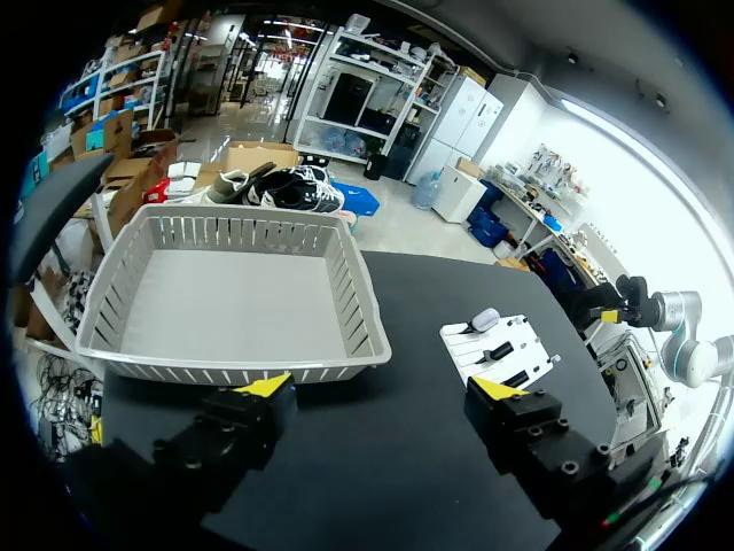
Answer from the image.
**From this vantage point, how far off is the box at <344, 287>? [m] Return JSON.**
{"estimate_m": 0.33}

**what depth is the case at <485, 319> at
[m] Return JSON.**
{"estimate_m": 0.38}

**Guess how far the spot at pixel <510, 380> is from the lens. [m] Return JSON.**
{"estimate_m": 0.34}

**What's the distance from my viewpoint to the spot at pixel <205, 320>? [m] Return JSON.**
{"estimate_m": 0.24}

**Is the spot at pixel <517, 266> less than 1.5 m away from where the picture was taken? Return JSON.**
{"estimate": false}

**Quick sanity check: the spot at pixel <470, 234> more than 4 m out from the camera? Return JSON.**
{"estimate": false}

**Give the 3D distance separating the spot at pixel <510, 380> and the spot at pixel <326, 140>. [m] Return JSON.**
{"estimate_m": 3.25}

